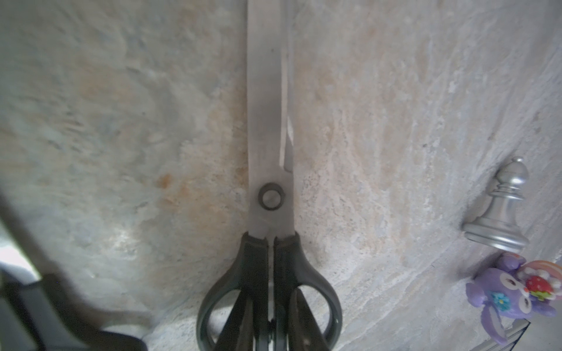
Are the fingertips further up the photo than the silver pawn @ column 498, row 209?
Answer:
no
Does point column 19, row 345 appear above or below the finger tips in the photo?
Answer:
below
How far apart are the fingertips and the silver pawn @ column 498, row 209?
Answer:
approximately 14.5cm
